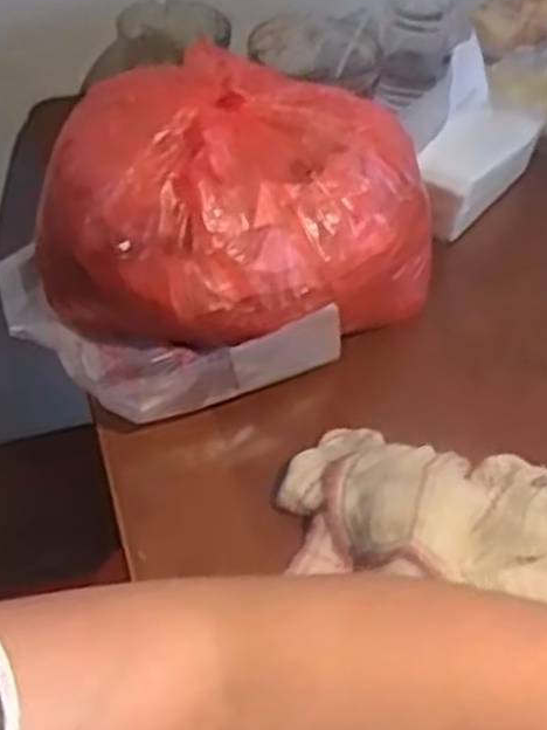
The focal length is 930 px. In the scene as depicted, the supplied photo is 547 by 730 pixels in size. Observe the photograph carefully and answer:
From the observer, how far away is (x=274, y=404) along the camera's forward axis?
1.830 ft

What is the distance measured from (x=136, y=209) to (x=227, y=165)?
55 millimetres

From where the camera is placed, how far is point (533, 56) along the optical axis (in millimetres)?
693

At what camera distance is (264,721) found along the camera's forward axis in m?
0.308

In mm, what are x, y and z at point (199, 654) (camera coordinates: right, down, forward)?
(-24, 94, 310)

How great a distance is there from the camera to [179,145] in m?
0.504

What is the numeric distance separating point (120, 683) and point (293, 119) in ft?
1.092

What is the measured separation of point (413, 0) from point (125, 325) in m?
0.354

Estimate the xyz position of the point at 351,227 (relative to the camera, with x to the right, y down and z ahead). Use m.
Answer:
(0.043, -0.076, 0.506)

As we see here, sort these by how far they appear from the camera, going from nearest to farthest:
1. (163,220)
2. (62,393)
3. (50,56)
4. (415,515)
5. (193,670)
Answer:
(193,670) → (415,515) → (163,220) → (50,56) → (62,393)

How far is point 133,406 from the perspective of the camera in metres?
0.515

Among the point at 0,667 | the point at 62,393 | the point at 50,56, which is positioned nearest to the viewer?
the point at 0,667

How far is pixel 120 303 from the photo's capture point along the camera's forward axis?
53.3 centimetres

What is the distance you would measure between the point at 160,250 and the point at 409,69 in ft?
1.205

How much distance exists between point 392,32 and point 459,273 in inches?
8.74

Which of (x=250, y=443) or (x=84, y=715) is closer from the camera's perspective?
(x=84, y=715)

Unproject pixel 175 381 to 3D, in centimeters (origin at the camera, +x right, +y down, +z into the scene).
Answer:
(-5.4, 0.9, 51.7)

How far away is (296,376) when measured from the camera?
56.6 cm

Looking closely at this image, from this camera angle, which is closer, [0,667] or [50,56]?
[0,667]

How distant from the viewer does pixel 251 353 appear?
518mm

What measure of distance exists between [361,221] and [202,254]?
0.298ft

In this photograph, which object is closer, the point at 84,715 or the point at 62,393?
the point at 84,715

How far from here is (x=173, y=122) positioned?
0.501m
